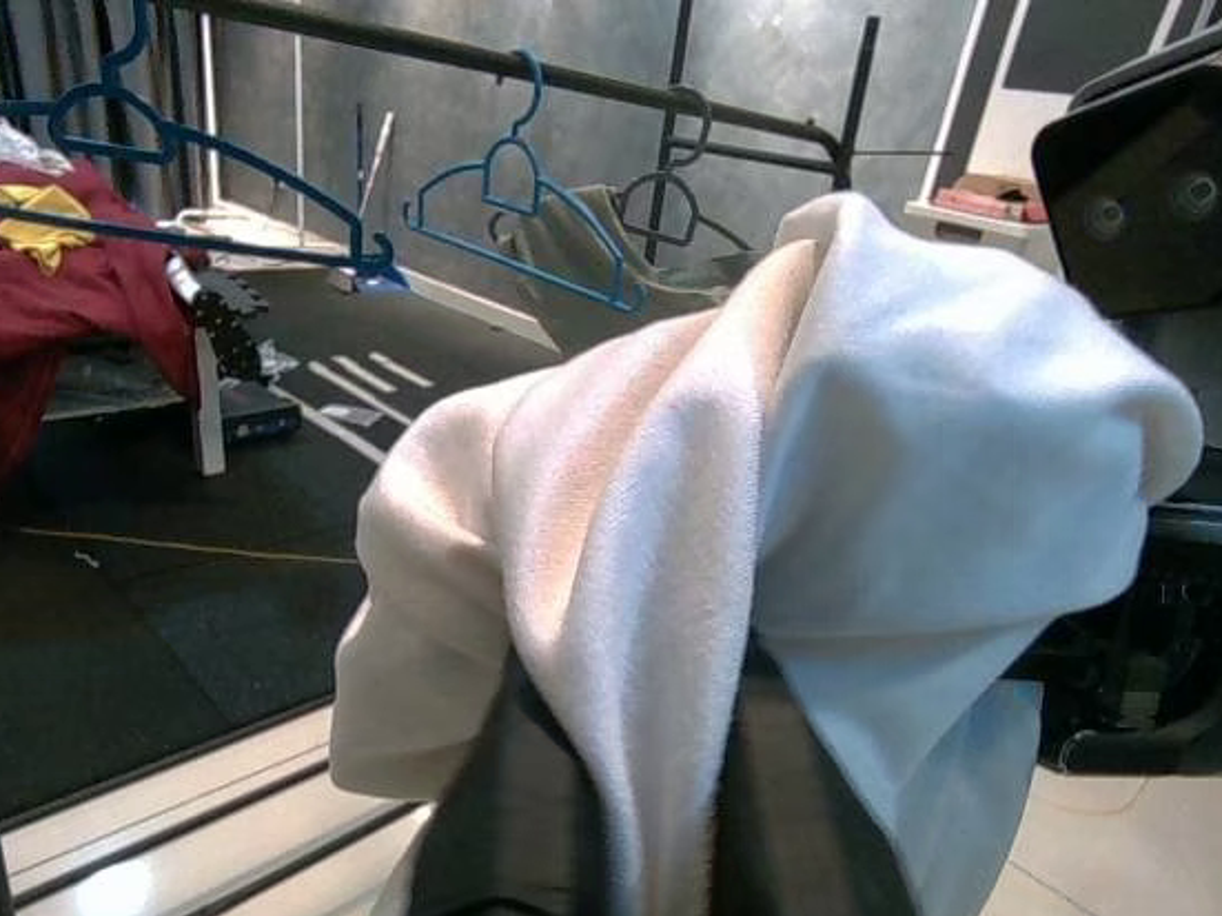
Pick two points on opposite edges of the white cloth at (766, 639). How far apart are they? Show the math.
True span ≈ 11.2 cm
Edges: (388, 458), (1030, 766)
Apparent span = sqrt((1030 - 388)^2 + (766 - 458)^2) = 712 px
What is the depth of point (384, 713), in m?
0.138
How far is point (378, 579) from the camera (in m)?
0.131
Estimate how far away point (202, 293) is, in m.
1.462
